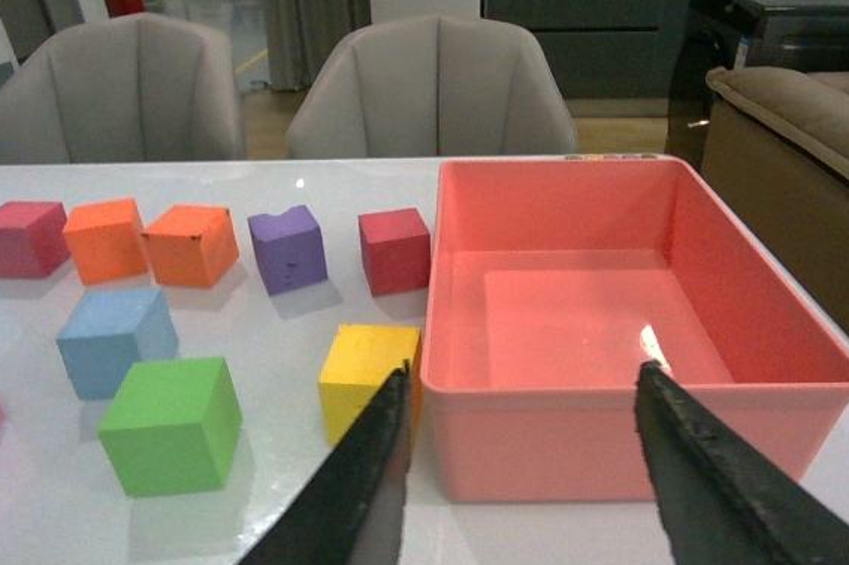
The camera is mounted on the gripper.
Along where the gripper points, the separation between its tips and the blue block at (117, 328) is 27.1 cm.
Along where the gripper points, the separation between its tips and the green block at (168, 432) is 17.8 cm.
Compared with the jaws, the green block at (168, 432) is off to the left.
